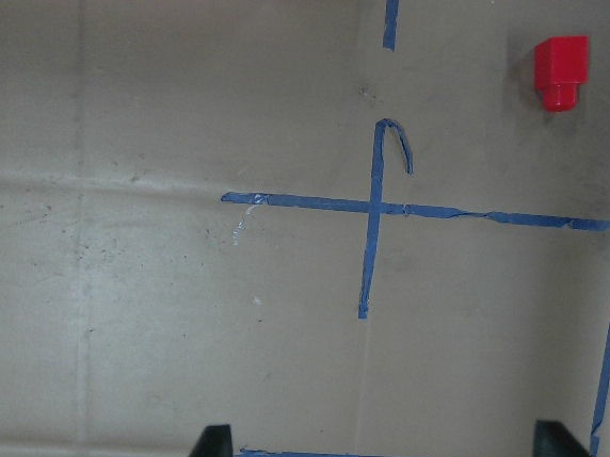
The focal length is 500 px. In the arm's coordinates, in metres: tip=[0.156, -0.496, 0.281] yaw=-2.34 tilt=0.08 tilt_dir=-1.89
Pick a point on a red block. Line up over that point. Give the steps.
Red block: at (560, 55)
Where the gripper would land: (336, 295)
Offset right in the picture ≈ 0.184 m
Offset up in the picture ≈ 0.196 m
Picture right, in the arm's axes = (cos(yaw), sin(yaw)) = (cos(-2.34), sin(-2.34)) = (-0.696, -0.718)
Picture up, in the arm's axes = (-sin(yaw), cos(yaw)) = (0.718, -0.696)
Move = offset right × picture right + offset up × picture up = 0.184 × (-0.696, -0.718) + 0.196 × (0.718, -0.696) = (0.013, -0.269) m
New position = tip + move = (0.156, -0.496) + (0.013, -0.269) = (0.169, -0.765) m
Distance to move = √(0.013² + (-0.269)²) = 0.269 m
Lined up before moving (within 0.02 m)? 0.269 ≥ 0.02, so no
